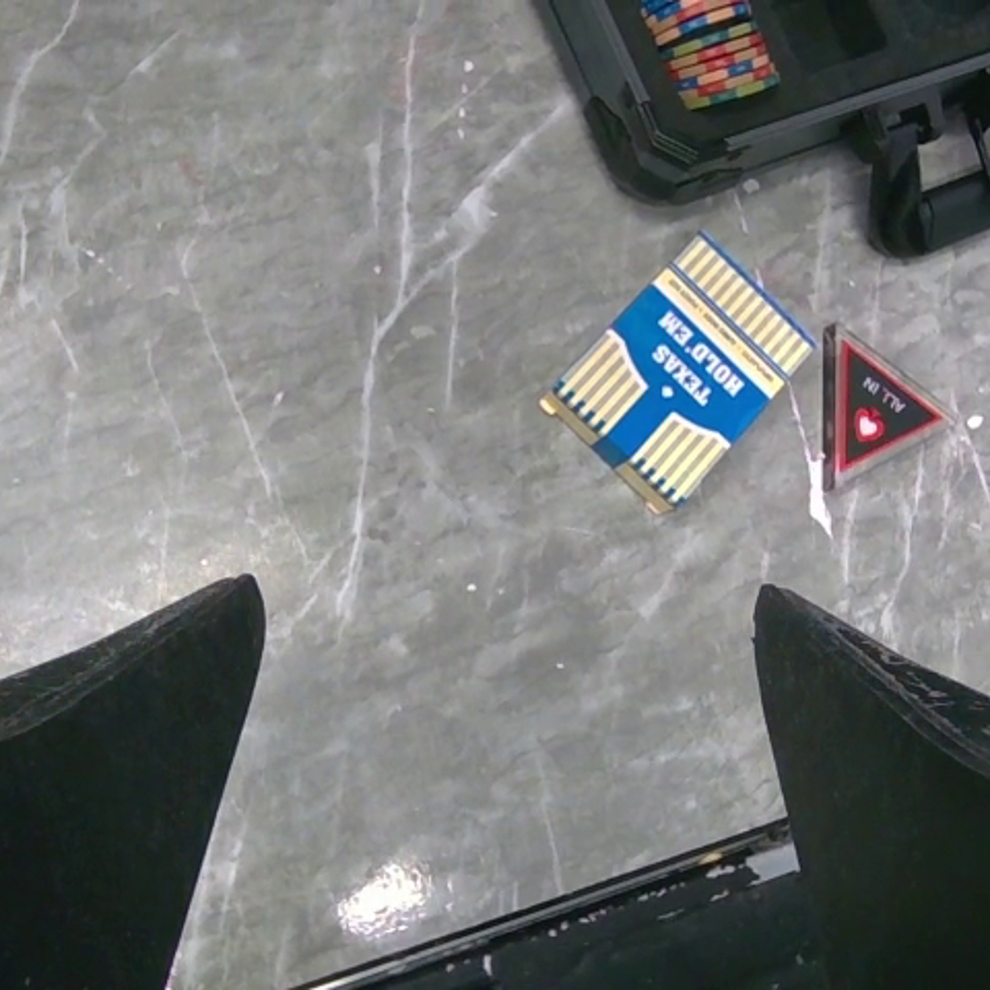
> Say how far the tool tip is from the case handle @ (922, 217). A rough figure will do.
Approximately 308 millimeters.
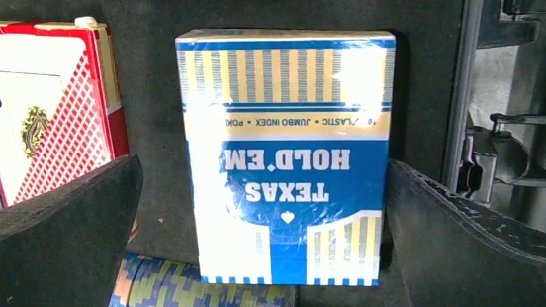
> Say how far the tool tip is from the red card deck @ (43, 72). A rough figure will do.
Approximately 91 millimeters.
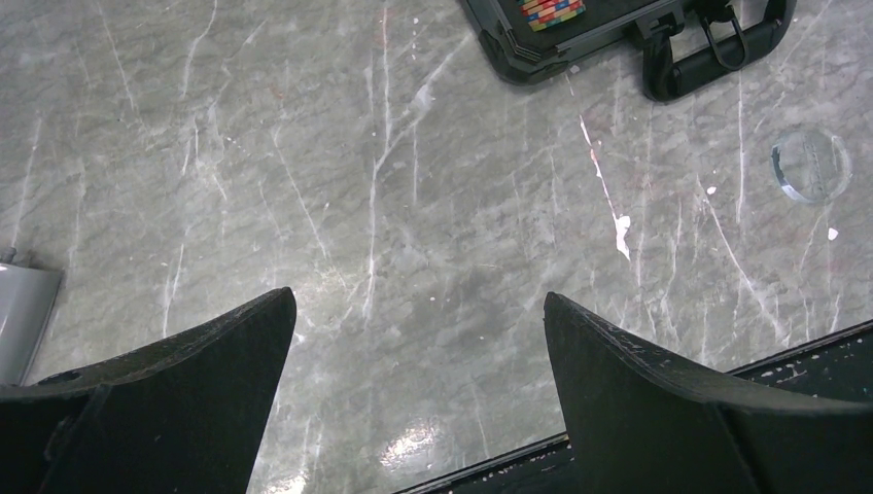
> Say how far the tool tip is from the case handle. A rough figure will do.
Approximately 294 millimeters.
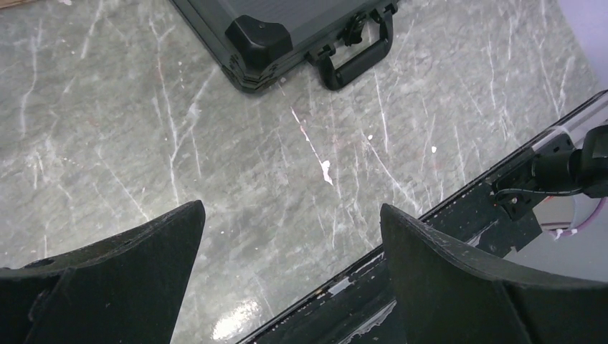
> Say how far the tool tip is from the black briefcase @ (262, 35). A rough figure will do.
Approximately 213 millimeters.
